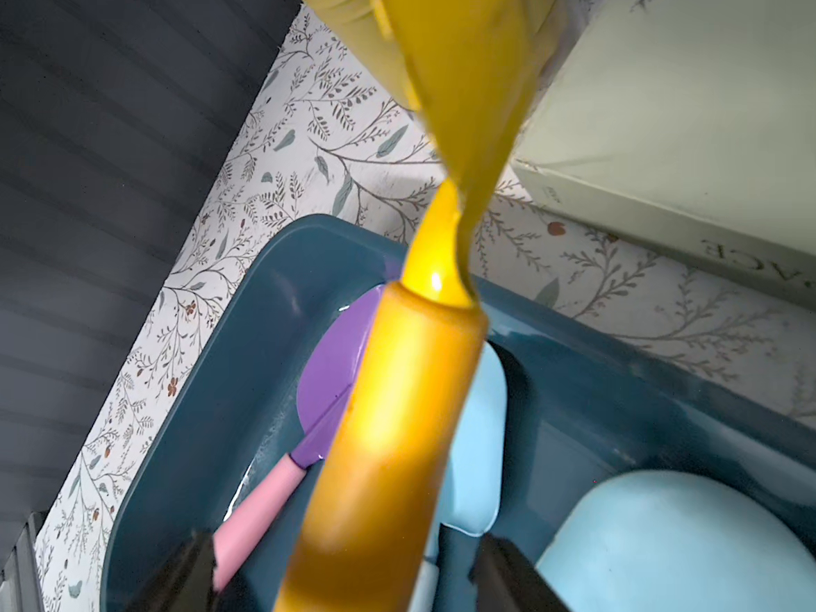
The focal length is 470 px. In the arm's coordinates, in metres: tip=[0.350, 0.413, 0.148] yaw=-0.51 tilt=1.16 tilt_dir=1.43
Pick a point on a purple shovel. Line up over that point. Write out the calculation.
Purple shovel: pixel (335, 361)
Where the gripper would land: (352, 563)
Offset right in the picture: about -0.111 m
Offset up in the picture: about 0.118 m
Picture right, in the arm's axes = (cos(yaw), sin(yaw)) = (cos(-0.51), sin(-0.51)) = (0.873, -0.488)
Picture up, in the arm's axes = (-sin(yaw), cos(yaw)) = (0.488, 0.873)
Move = offset right * picture right + offset up * picture up = -0.111 * (0.873, -0.488) + 0.118 * (0.488, 0.873) = (-0.039, 0.157) m
Target = tip + move = (0.350, 0.413) + (-0.039, 0.157) = (0.311, 0.570) m
Distance to move = sqrt((-0.039)^2 + 0.157^2) = 0.162 m
Lined up before moving (within 0.02 m)? 0.162 >= 0.02, so no
